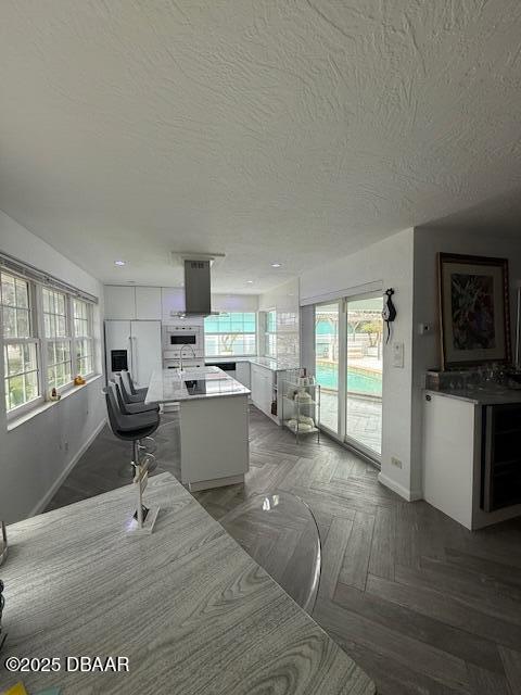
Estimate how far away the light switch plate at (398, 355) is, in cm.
277.5
